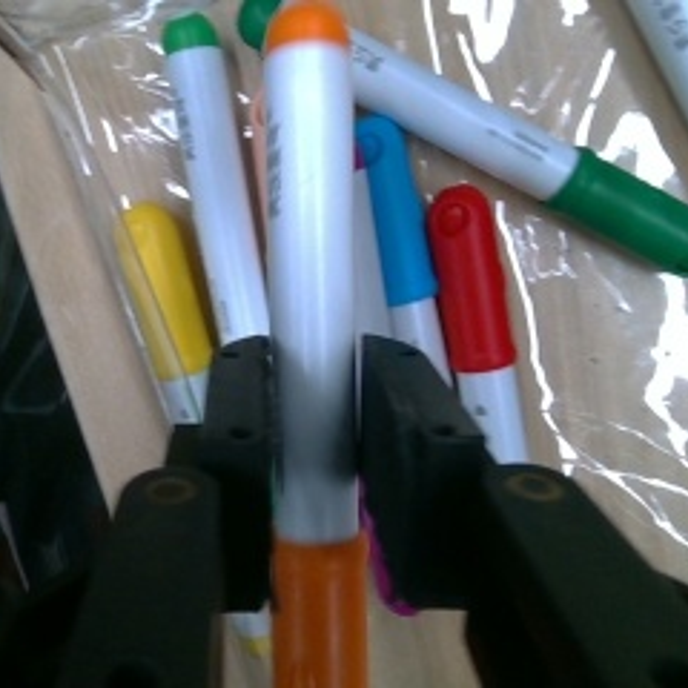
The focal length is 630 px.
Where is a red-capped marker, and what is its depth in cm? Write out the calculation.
Location: (483, 354)
Endpoints: (446, 330), (508, 320)
Apparent span = √((508 − 446)² + (330 − 320)²) = 63 px
Physical span ≈ 1.6 cm
Distance = focal length × physical span / apparent span = 630 × 1.6 / 63 = 16.0 cm
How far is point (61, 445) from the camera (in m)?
0.199
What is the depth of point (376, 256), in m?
0.161
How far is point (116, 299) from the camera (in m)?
0.181
